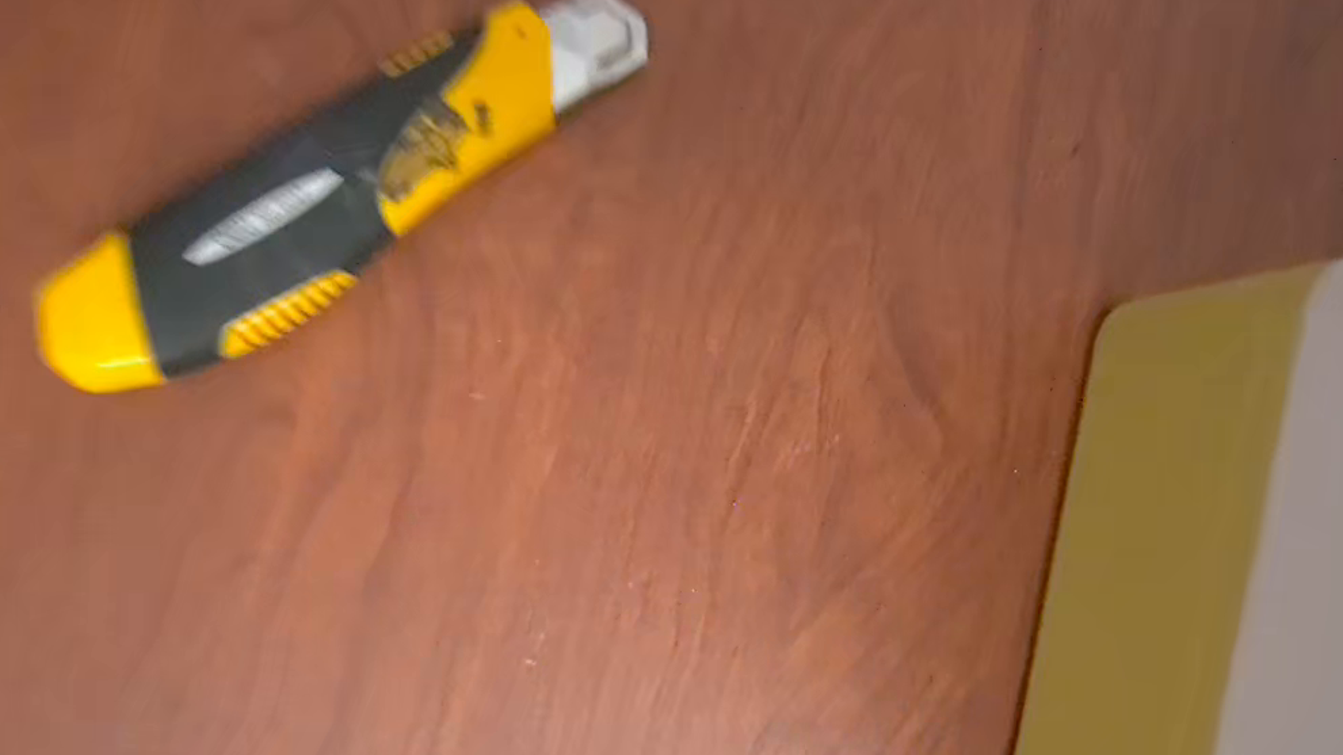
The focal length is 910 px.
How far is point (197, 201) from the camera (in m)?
0.215
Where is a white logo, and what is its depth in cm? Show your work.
Position in the image: (296, 194)
Edge pixels: (189, 262), (335, 171)
Span in pixels = √((335 - 189)² + (262 - 171)²) = 172 px
True span ≈ 3.9 cm
Distance = focal length · true span / span in pixels = 910 · 3.9 / 172 = 20.6 cm
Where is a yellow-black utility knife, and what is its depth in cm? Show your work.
Position in the image: (187, 290)
Edge pixels: (57, 372), (635, 10)
Span in pixels = √((635 - 57)² + (372 - 10)²) = 682 px
True span ≈ 16.2 cm
Distance = focal length · true span / span in pixels = 910 · 16.2 / 682 = 21.6 cm
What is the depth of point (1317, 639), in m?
0.161
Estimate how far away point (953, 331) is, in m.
0.255
